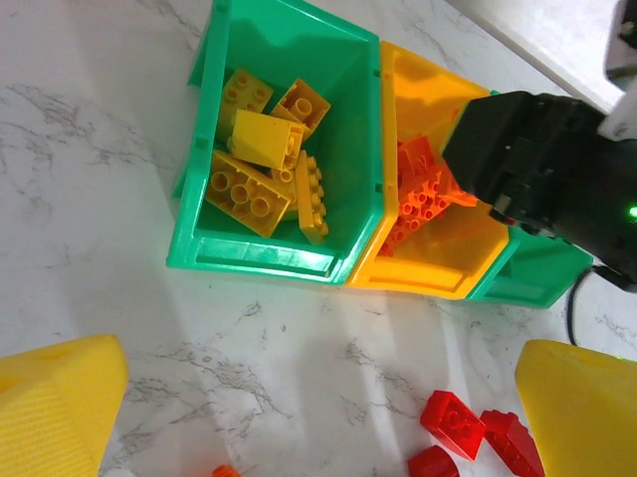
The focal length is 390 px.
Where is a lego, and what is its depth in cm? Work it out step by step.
Pixel: (452, 422)
Edge pixels: (428, 400), (479, 447)
Size in the image = sqrt((479 - 428)^2 + (447 - 400)^2) = 69 px
True size ≈ 5.3 cm
Depth = focal length * true size / size in the image = 390 * 5.3 / 69 = 30.0 cm
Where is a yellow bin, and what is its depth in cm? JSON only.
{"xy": [452, 267], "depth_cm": 33.5}
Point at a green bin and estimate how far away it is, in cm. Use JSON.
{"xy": [284, 40], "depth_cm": 27.6}
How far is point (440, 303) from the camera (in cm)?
36.0
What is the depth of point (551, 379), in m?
0.082
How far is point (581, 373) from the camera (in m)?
0.073
